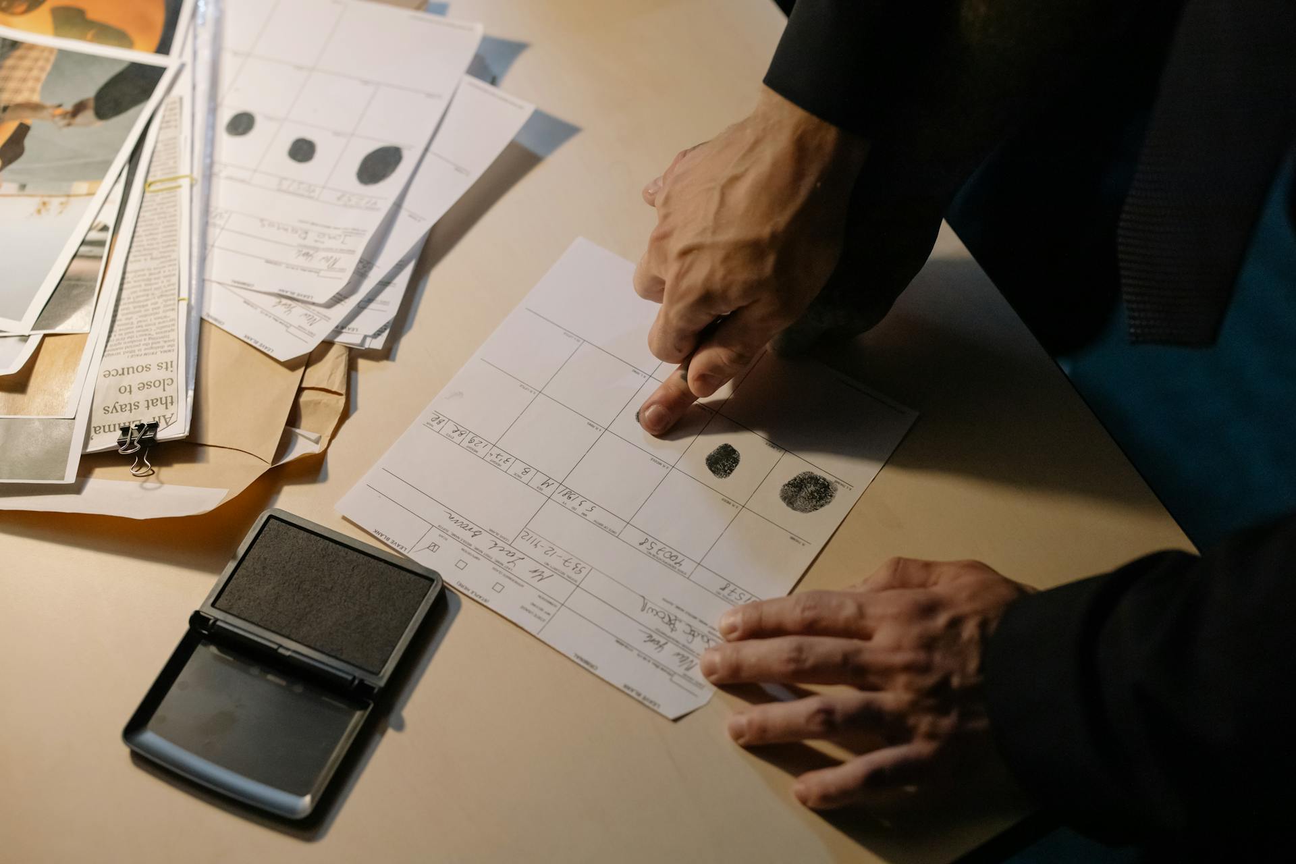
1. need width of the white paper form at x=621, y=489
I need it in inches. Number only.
8.4
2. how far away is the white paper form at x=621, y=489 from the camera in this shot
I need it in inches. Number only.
21.3
